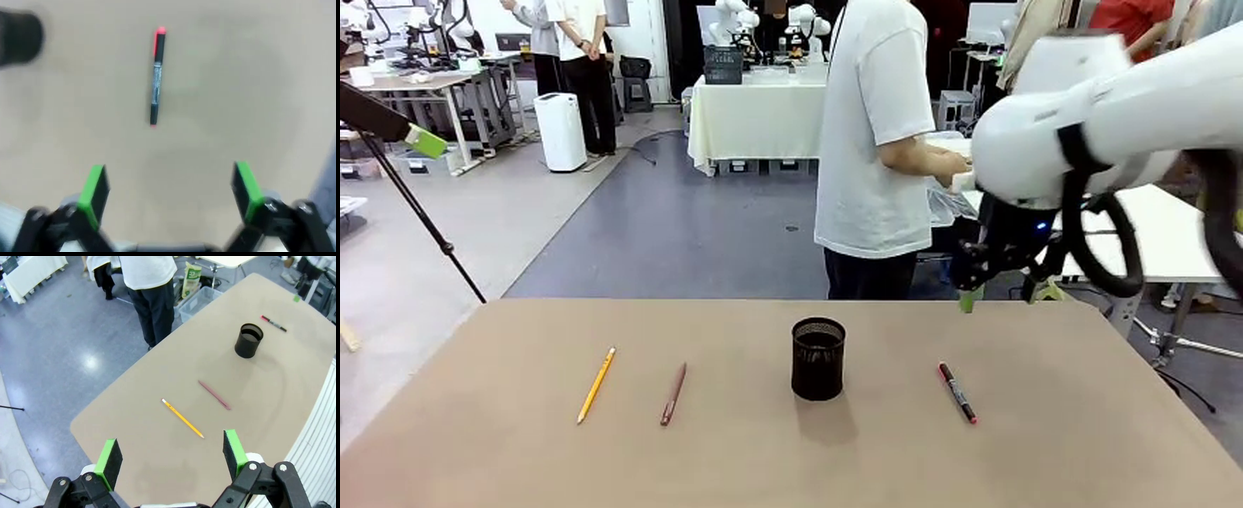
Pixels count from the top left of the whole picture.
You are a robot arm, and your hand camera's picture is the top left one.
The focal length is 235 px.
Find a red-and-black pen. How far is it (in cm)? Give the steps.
Location: (156, 77)
Opposite edges: (151, 125), (161, 26)
Size in pixels = sqrt((161 - 151)^2 + (125 - 26)^2) = 100 px
Physical size: about 13.7 cm
Depth = focal length * physical size / size in pixels = 235 * 13.7 / 100 = 32.2 cm
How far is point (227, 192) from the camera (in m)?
0.367
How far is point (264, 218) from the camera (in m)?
0.091
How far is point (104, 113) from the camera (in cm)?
33.4
